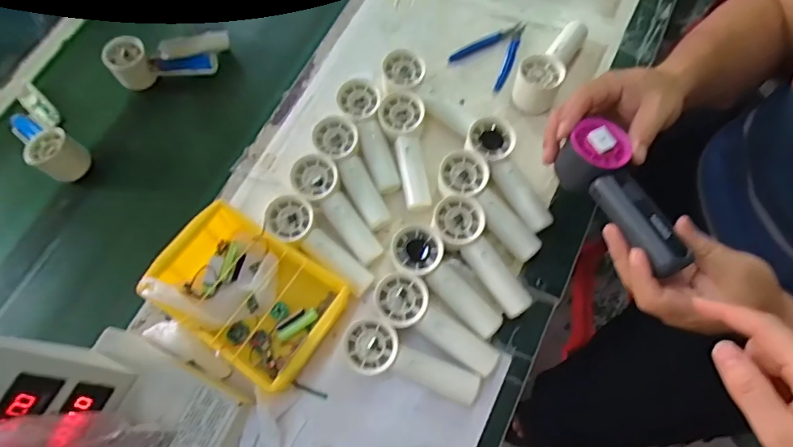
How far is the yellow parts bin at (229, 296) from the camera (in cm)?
50.8
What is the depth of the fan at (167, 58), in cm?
68.0
